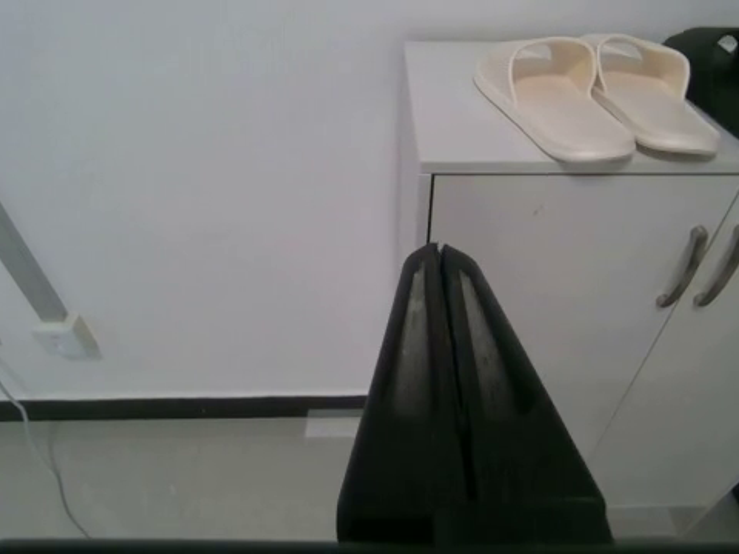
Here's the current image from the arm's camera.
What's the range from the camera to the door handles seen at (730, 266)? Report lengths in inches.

It's 17.8 inches away.

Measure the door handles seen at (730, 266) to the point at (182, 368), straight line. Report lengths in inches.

36.9 inches or so.

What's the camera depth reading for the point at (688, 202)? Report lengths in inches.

Somewhere near 16.4 inches.

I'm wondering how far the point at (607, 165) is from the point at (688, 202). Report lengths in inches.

I'd say 3.8 inches.

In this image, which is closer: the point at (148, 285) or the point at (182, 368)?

The point at (148, 285), it seems.

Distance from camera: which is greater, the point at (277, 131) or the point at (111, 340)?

That's the point at (111, 340).

